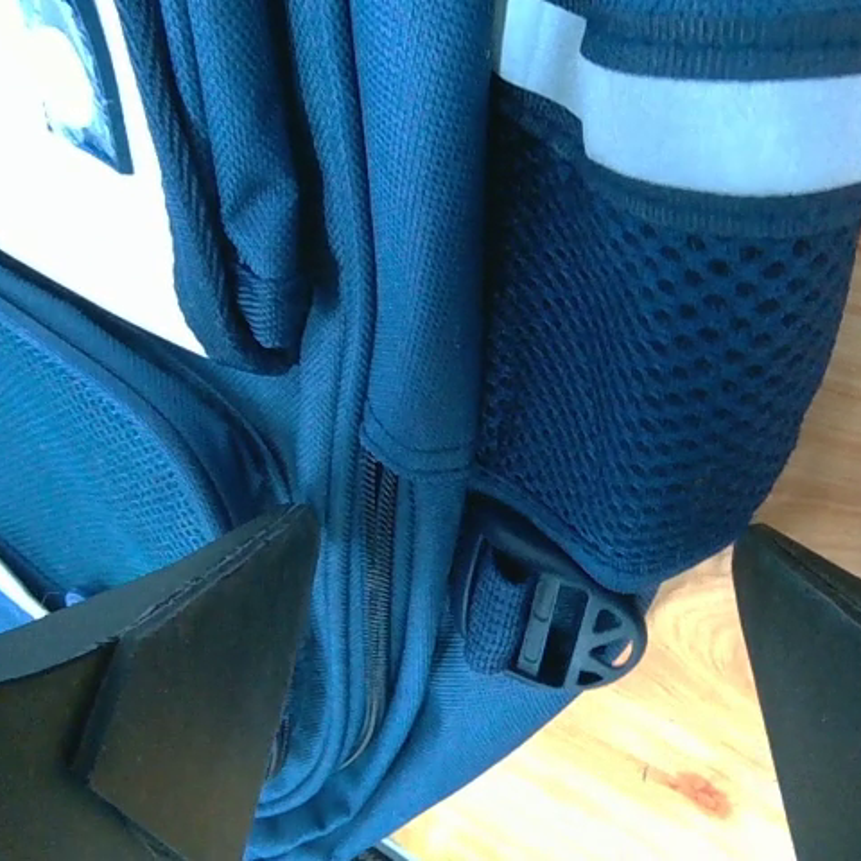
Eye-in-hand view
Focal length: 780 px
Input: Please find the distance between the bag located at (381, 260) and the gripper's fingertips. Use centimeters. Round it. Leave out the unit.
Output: 6
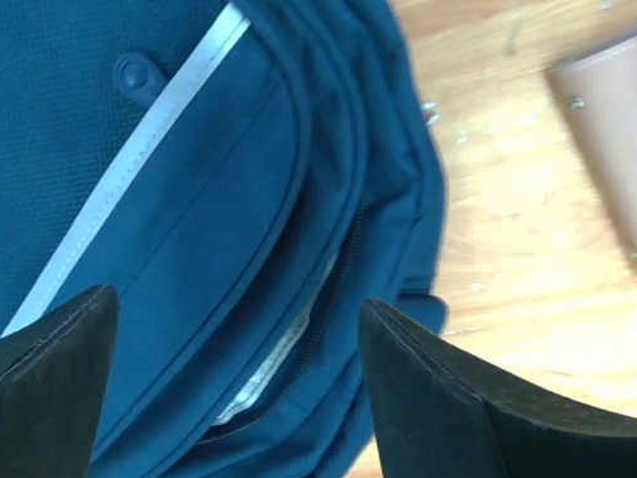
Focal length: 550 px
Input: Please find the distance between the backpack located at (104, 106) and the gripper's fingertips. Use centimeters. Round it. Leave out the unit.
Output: 10
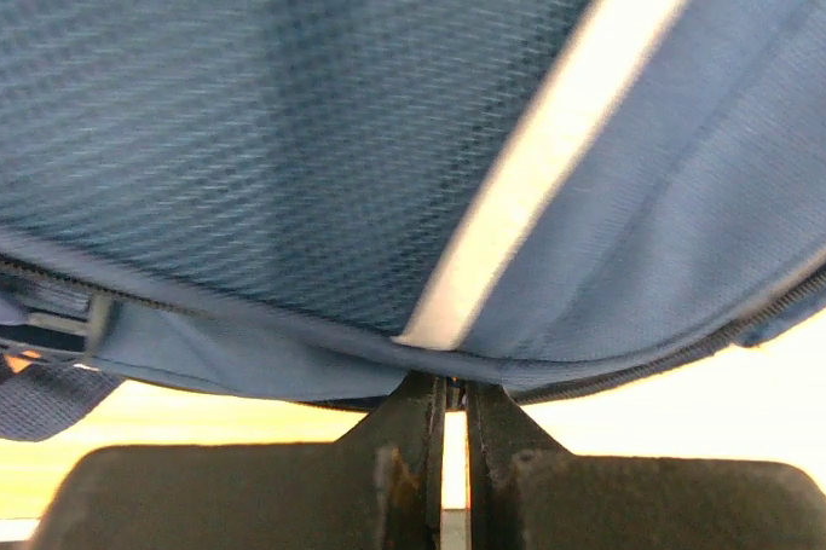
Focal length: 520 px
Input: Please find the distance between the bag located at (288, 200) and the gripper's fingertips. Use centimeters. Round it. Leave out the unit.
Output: 8
